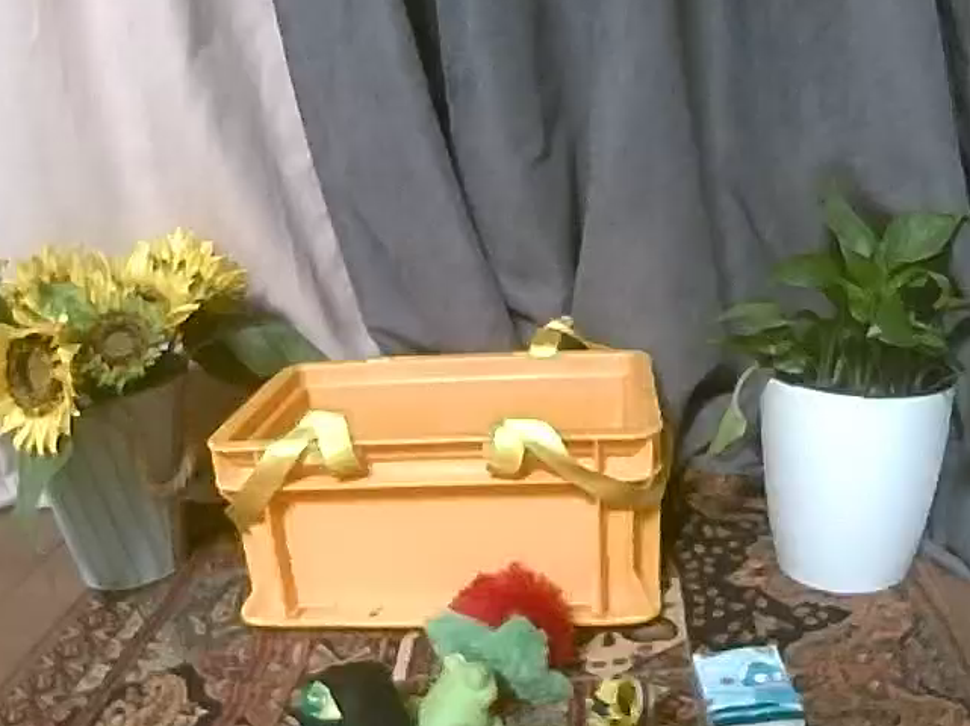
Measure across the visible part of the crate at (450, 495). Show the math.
Actual span ≈ 28.4 cm
Opposite edges: (226, 509), (666, 482)
Apparent span = √((666 - 226)² + (509 - 482)²) = 441 px
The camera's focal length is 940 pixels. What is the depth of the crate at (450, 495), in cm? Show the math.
Depth = focal length × actual span / apparent span = 940 × 28.4 / 441 = 60.5 cm
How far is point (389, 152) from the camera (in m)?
0.68
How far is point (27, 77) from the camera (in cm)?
63.3
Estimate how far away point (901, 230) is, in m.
0.61
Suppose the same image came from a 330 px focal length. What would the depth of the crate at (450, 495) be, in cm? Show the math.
Depth = focal length × actual span / apparent span = 330 × 28.4 / 441 = 21.3 cm
